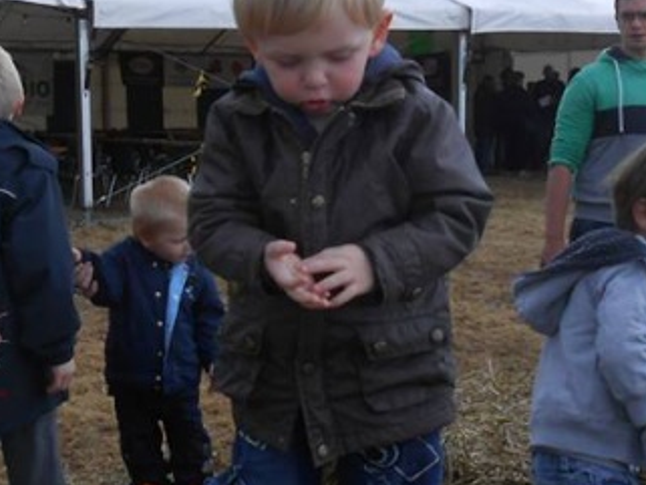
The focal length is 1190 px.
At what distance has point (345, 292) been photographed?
1802 millimetres

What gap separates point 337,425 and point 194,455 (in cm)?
257

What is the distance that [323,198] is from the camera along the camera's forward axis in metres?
1.96

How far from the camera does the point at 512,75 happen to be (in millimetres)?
20069

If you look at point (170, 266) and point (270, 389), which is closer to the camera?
point (270, 389)

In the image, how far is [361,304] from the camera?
6.35ft

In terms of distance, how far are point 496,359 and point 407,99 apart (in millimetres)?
5055

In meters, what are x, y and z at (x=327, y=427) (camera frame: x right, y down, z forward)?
(0.01, 0.30, 1.97)

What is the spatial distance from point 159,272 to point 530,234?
27.5 feet

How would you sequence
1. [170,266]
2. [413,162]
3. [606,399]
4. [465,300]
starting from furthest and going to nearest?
[465,300]
[170,266]
[606,399]
[413,162]

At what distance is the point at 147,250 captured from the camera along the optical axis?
4350 millimetres

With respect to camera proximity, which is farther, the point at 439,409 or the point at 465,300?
the point at 465,300

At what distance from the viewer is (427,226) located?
194 cm

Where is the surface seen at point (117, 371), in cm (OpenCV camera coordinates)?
(-75, 47, 437)

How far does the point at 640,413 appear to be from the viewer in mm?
2546

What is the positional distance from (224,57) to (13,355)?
17071 mm

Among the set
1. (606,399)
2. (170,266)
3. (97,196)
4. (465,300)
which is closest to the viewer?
(606,399)

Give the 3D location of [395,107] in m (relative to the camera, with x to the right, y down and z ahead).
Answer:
(0.12, -0.22, 1.98)

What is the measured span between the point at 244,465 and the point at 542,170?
18501mm

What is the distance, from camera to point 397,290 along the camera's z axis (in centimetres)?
186

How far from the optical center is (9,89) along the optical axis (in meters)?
2.88

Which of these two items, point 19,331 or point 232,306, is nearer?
point 232,306

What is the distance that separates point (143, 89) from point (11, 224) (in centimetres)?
1689
